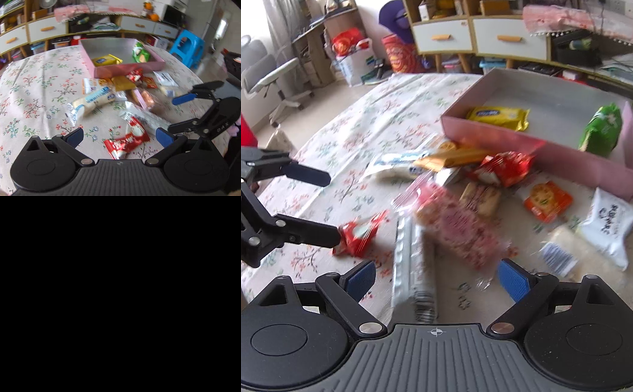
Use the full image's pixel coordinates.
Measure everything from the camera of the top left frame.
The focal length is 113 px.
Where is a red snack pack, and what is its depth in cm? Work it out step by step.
Pixel: (128, 141)
Edges: (108, 151), (142, 126)
Apparent size = √((142 − 108)² + (151 − 126)²) = 42 px
Actual size ≈ 7.2 cm
Depth = focal length × actual size ÷ apparent size = 113 × 7.2 ÷ 42 = 19.4 cm
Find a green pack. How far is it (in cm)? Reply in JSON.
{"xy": [139, 53], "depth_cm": 35.5}
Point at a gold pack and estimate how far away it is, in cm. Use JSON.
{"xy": [124, 83], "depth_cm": 22.8}
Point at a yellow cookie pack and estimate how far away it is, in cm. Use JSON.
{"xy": [105, 60], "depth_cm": 30.7}
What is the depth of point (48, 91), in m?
0.233
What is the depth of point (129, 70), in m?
0.303
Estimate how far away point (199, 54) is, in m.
1.146
